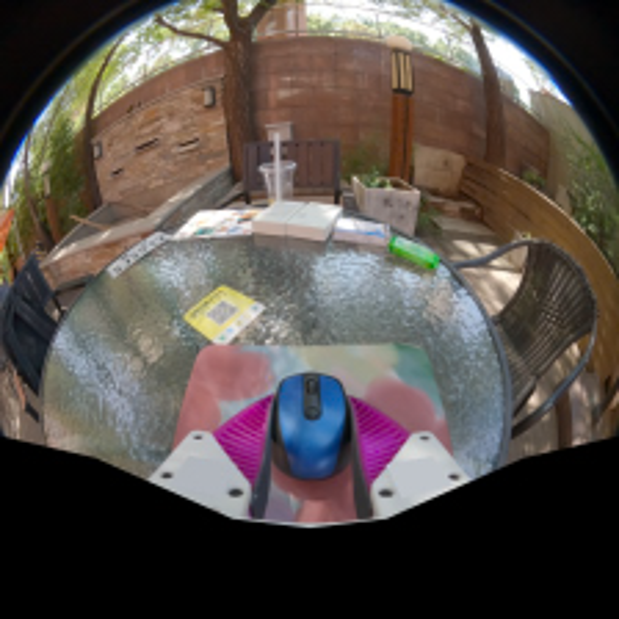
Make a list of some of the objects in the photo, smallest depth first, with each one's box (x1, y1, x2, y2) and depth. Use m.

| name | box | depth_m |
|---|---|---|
| floral mouse pad | [174, 345, 453, 522] | 0.227 |
| yellow card | [185, 287, 265, 345] | 0.297 |
| green plastic object | [390, 235, 439, 271] | 0.383 |
| clear plastic cup | [260, 160, 296, 204] | 0.478 |
| brown wooden chair | [243, 141, 343, 204] | 0.998 |
| white planter box | [354, 177, 420, 235] | 1.483 |

